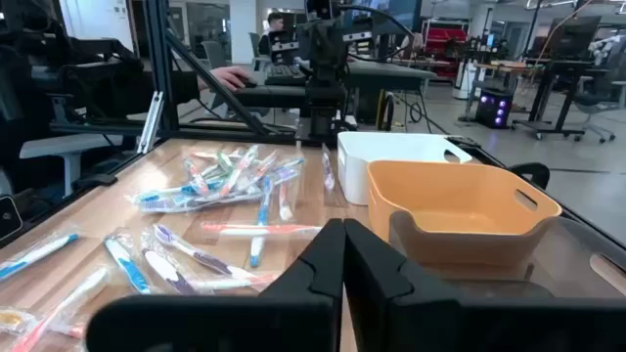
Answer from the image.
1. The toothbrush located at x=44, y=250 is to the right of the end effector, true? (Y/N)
N.
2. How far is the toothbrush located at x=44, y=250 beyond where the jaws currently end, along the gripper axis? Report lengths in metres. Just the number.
0.196
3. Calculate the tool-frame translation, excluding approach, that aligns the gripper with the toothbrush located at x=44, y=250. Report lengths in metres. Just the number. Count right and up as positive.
[-0.304, -0.139]
